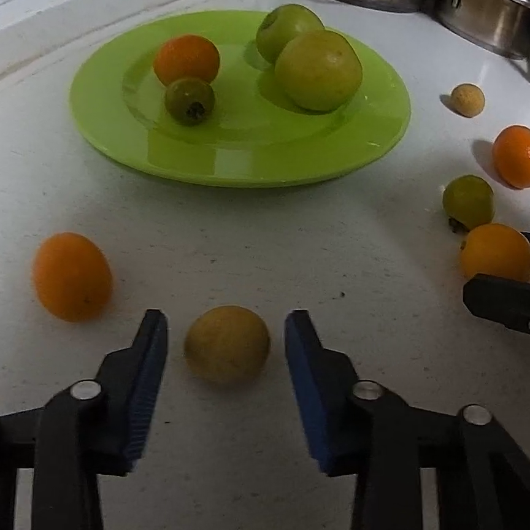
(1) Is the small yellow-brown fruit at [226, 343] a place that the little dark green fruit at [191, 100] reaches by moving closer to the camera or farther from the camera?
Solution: closer
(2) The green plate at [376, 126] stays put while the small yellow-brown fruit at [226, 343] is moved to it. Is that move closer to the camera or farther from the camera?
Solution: farther
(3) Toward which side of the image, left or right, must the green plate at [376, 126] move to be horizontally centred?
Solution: left
